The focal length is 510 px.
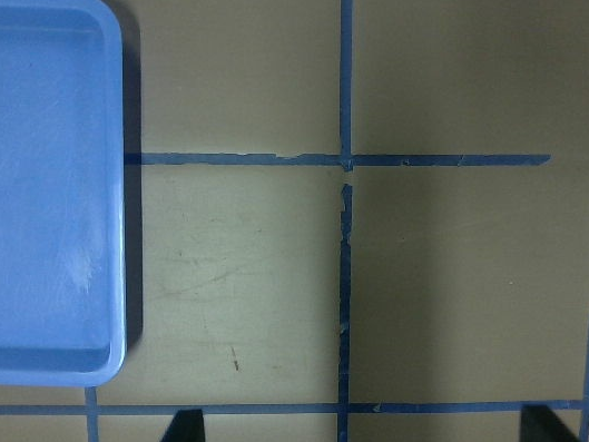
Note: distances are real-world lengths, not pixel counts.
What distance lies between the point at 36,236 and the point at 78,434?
196 millimetres

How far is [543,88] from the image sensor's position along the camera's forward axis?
447 mm

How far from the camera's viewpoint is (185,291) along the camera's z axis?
18.88 inches

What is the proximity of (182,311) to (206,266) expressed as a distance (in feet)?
0.160

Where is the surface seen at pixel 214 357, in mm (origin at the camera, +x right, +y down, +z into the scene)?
(-76, 130, 489)

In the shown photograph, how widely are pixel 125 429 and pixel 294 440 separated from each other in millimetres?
163

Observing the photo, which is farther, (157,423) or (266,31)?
(157,423)

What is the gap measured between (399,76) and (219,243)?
218 millimetres

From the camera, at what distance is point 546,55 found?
1.452 feet

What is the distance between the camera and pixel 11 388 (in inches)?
19.51

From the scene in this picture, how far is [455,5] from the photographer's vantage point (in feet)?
1.437

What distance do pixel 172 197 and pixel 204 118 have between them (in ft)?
0.249

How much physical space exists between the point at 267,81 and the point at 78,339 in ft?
0.961

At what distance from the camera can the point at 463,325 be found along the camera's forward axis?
480 mm

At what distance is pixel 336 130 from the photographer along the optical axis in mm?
456

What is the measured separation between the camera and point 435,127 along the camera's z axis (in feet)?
1.488

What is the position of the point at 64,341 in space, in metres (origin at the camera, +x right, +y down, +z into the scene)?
(-0.214, 0.112, 0.487)

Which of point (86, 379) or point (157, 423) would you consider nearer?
point (86, 379)

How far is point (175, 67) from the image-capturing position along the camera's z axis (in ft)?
1.478

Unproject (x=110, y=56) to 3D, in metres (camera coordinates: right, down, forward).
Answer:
(-0.148, -0.133, 0.426)

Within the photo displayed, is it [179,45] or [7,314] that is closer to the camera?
[179,45]
